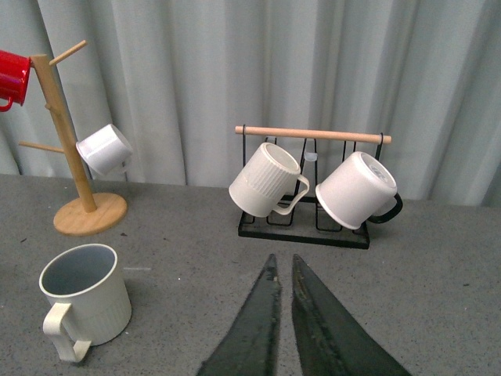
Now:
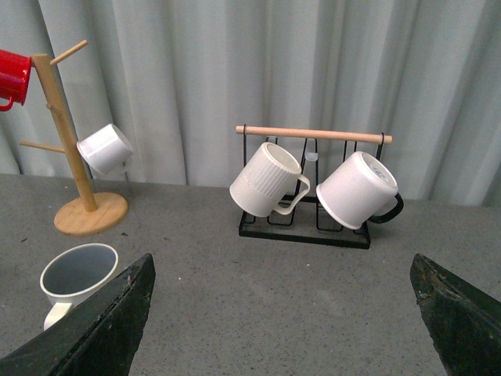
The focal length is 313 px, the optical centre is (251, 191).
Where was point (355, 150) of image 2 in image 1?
[355, 150]
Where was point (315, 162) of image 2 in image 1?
[315, 162]
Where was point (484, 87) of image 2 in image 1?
[483, 87]
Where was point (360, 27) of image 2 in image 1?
[359, 27]
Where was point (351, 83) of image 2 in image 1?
[351, 83]
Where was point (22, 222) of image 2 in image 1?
[21, 222]
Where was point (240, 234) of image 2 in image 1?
[240, 234]
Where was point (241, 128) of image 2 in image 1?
[240, 128]
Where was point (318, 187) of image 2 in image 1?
[317, 187]
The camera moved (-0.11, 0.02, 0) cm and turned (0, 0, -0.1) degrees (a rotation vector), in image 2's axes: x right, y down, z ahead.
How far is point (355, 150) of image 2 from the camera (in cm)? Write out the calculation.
Same point in image 1: (355, 150)
Lens distortion: small
Without the rotation = (355, 150) rotated by (0, 0, 0.1) degrees = (355, 150)
Disparity in x = 355 − 355 = 0 px, too small to triangulate
Depth by eye ≈ 53.5 cm
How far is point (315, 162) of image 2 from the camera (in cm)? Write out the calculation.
Same point in image 1: (315, 162)
Lens distortion: small
Without the rotation = (315, 162) rotated by (0, 0, 0.1) degrees = (315, 162)
Disparity in x = 315 − 315 = 0 px, too small to triangulate
Depth by eye ≈ 49.1 cm
